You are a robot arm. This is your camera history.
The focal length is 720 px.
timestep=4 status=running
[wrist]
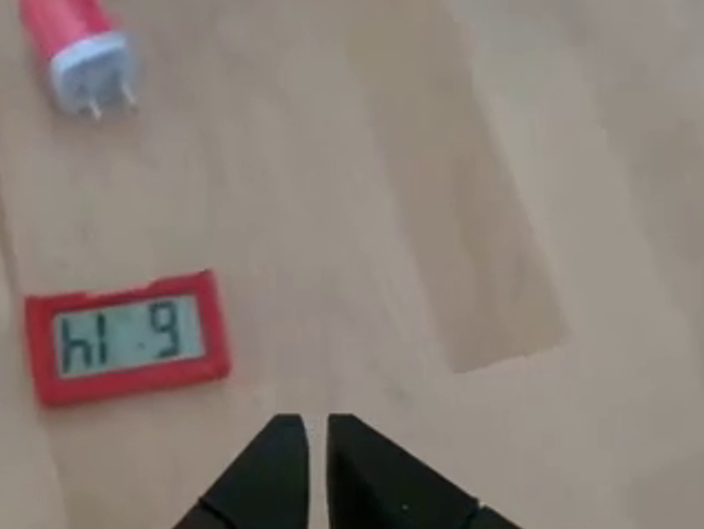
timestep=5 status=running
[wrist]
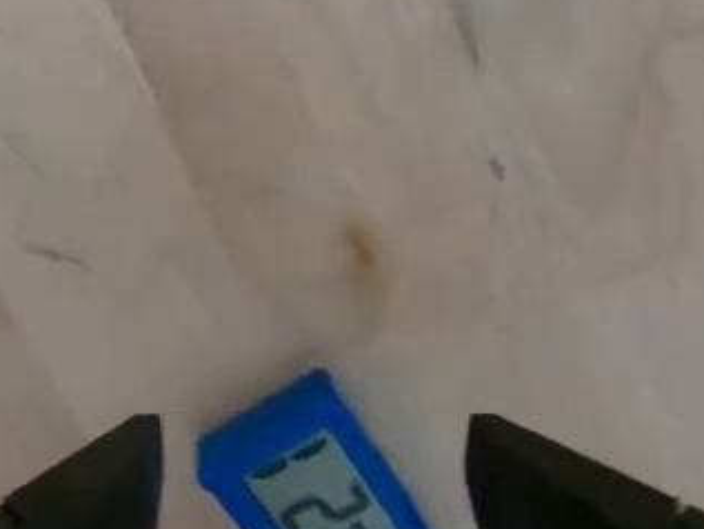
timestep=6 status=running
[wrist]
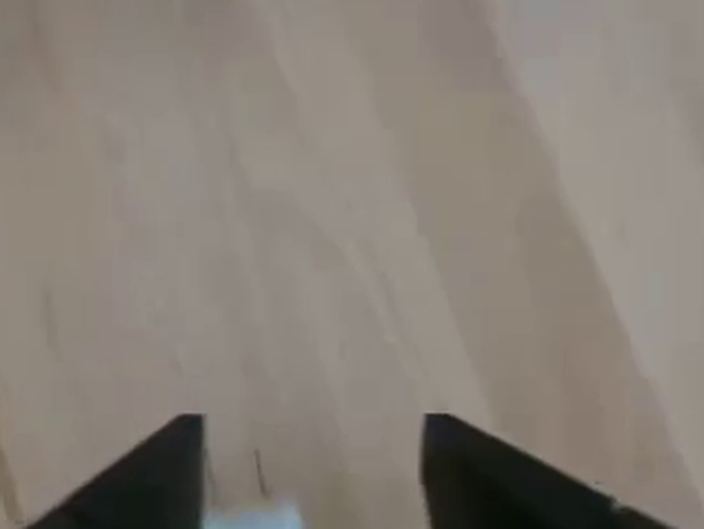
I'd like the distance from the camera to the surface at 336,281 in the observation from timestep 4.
26.1 centimetres.
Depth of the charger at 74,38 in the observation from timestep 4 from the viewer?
23.6 centimetres.
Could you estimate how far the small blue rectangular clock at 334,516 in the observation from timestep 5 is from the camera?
15.7 centimetres.
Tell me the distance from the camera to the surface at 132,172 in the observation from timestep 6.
22.3 centimetres.
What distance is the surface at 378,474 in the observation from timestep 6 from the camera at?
20.9 centimetres.
